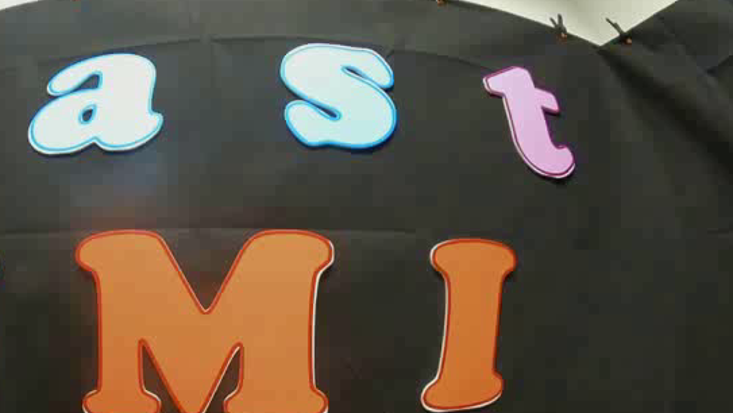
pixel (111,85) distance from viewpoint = 61.7 cm
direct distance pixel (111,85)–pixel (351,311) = 57.3 cm
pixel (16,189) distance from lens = 50.3 cm
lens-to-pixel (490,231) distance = 74.9 cm
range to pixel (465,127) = 80.6 cm
